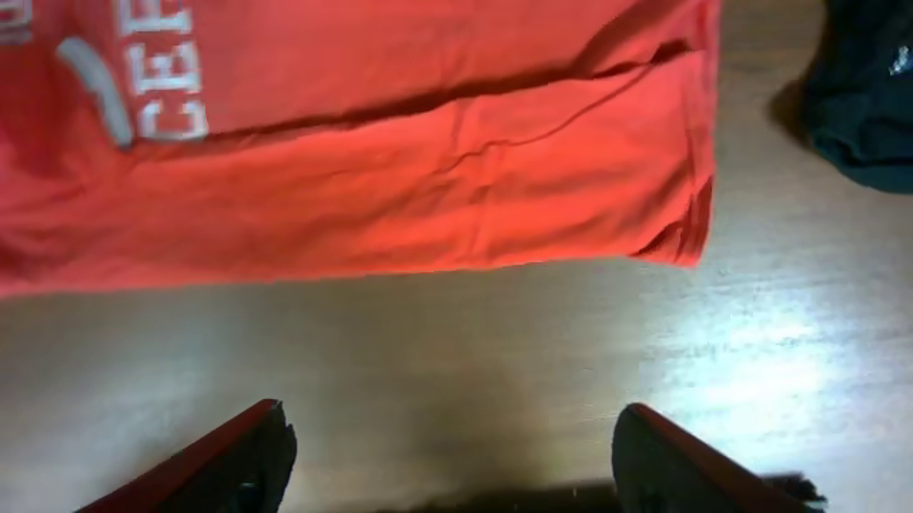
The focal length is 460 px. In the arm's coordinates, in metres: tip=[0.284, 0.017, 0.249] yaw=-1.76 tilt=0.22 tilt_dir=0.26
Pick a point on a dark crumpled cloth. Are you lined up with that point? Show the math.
Dark crumpled cloth: at (870, 99)
Where the gripper would land: (488, 225)
Error right in the image ≈ 0.234 m
Error up in the image ≈ 0.087 m
Image right, in the arm's axes = (cos(yaw), sin(yaw)) = (cos(-1.76), sin(-1.76)) = (-0.188, -0.982)
Image up, in the arm's axes = (-sin(yaw), cos(yaw)) = (0.982, -0.188)
Move = error right · image right + error up · image up = 0.234 · (-0.188, -0.982) + 0.087 · (0.982, -0.188) = (0.041, -0.246) m
New position = tip + move = (0.284, 0.017) + (0.041, -0.246) = (0.325, -0.229) m
Distance to move = √(0.041² + (-0.246)²) = 0.249 m
Lined up (within 0.02 m)? 0.249 ≥ 0.02, so no
